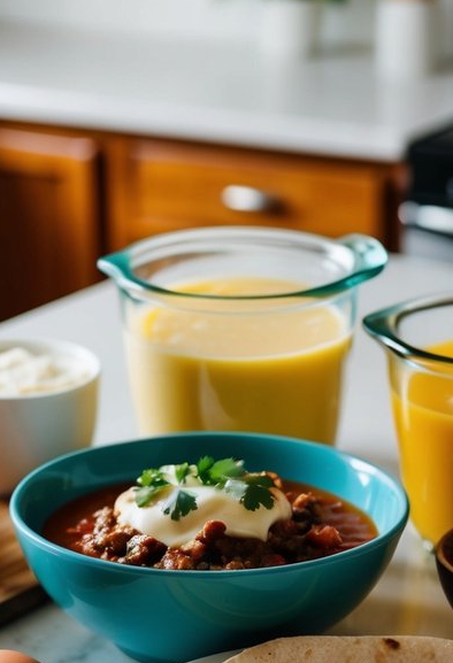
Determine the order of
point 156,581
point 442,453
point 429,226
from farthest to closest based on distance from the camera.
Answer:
point 429,226, point 442,453, point 156,581

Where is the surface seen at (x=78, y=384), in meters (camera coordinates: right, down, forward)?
(-0.13, 0.04, 1.33)

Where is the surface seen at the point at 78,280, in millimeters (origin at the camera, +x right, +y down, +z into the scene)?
(-290, -99, 3083)

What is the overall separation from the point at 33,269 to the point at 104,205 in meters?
0.24

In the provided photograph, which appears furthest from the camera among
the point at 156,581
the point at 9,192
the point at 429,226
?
the point at 9,192

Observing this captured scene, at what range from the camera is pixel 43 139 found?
119 inches

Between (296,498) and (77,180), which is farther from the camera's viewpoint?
(77,180)

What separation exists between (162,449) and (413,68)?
202cm

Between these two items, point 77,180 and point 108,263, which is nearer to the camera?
point 108,263

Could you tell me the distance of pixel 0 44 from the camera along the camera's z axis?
354cm

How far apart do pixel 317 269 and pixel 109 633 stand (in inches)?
20.4

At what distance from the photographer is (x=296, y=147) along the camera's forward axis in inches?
108

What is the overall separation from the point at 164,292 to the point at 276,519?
287 millimetres

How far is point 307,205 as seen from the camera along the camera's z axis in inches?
108

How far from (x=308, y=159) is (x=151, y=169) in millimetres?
325

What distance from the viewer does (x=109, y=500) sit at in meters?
1.18

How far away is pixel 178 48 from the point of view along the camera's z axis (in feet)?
11.4

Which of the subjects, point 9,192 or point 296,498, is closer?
point 296,498

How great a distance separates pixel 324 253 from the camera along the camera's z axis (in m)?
1.47

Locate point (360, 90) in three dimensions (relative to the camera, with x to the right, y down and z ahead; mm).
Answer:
(254, -458, 2992)

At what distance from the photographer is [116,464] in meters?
1.21

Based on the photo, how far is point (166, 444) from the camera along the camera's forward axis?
4.05 ft

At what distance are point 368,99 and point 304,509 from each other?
1891mm
